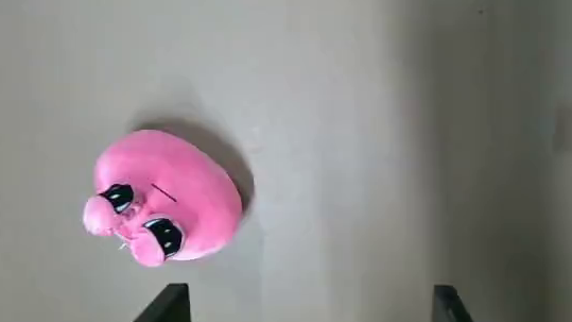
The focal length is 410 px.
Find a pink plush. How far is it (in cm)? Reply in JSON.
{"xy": [166, 199], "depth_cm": 49.0}
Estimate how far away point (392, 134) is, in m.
0.593
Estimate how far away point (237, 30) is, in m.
0.560
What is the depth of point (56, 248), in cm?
64.0
